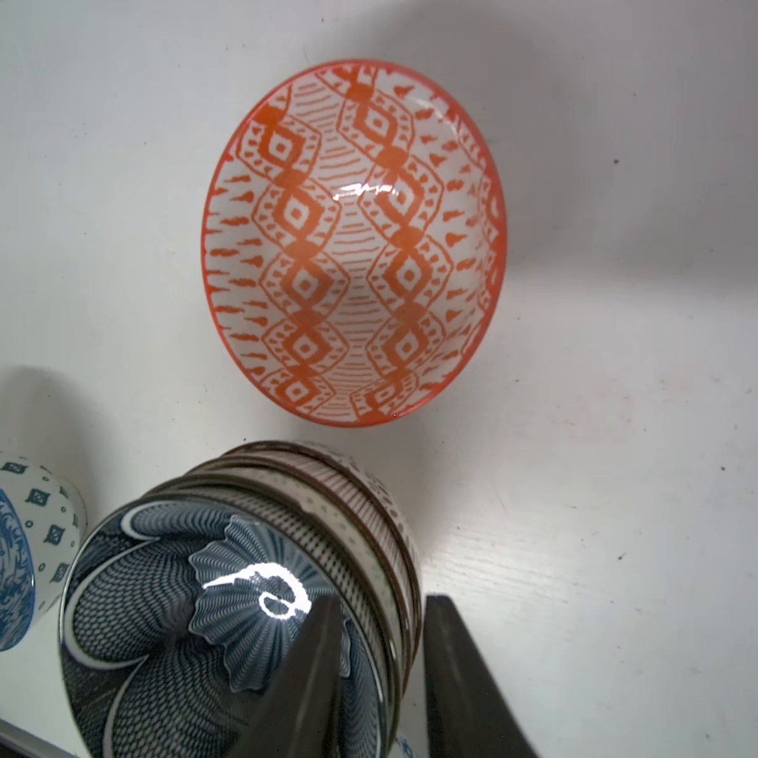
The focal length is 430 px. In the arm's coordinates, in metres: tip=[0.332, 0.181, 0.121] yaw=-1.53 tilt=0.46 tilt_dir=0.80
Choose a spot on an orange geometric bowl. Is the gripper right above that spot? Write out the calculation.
Orange geometric bowl: at (355, 219)
Where the gripper would land: (451, 458)
Gap right in the image: about -0.045 m
Gap up in the image: about 0.103 m
Image right, in the arm's axes = (cos(yaw), sin(yaw)) = (cos(-1.53), sin(-1.53)) = (0.041, -0.999)
Image up, in the arm's axes = (-sin(yaw), cos(yaw)) = (0.999, 0.041)
Move = gap right * image right + gap up * image up = -0.045 * (0.041, -0.999) + 0.103 * (0.999, 0.041) = (0.101, 0.049) m
Target = tip + move = (0.332, 0.181) + (0.101, 0.049) = (0.433, 0.230) m
Length of the move = sqrt(0.101^2 + 0.049^2) = 0.112 m
Lined up (within 0.02 m)? 0.112 >= 0.02, so no
